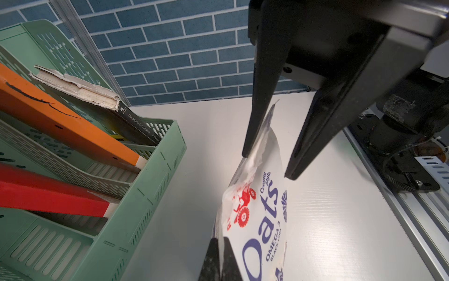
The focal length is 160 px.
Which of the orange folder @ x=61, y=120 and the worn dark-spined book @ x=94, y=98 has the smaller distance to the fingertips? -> The orange folder.
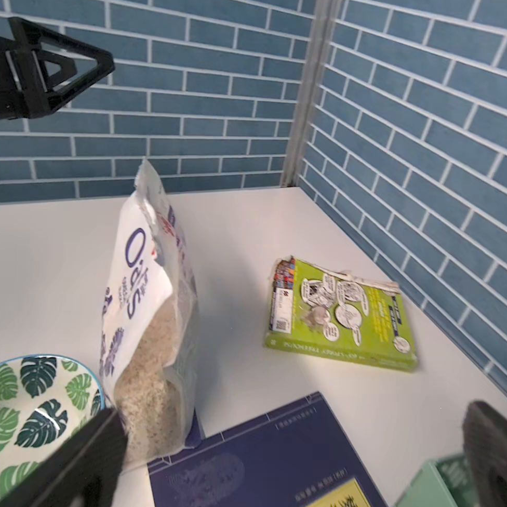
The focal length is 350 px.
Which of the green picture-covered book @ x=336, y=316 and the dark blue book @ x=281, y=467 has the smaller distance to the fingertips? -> The dark blue book.
